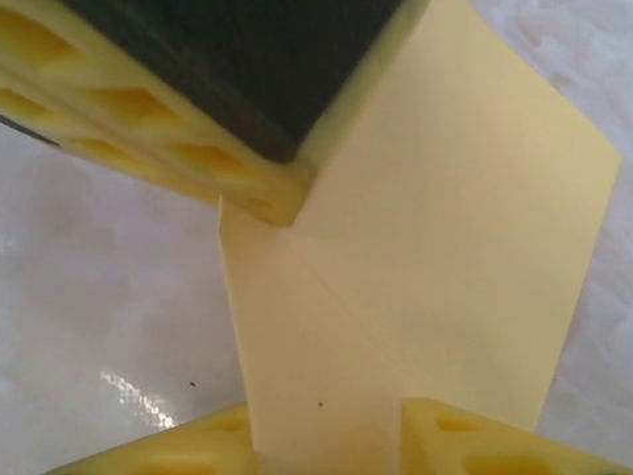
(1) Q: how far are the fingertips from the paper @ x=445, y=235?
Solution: The straight-line distance between the gripper tips and the paper @ x=445, y=235 is 2.4 in.
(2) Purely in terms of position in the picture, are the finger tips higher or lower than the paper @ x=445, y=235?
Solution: In the picture, the finger tips appear lower than the paper @ x=445, y=235.
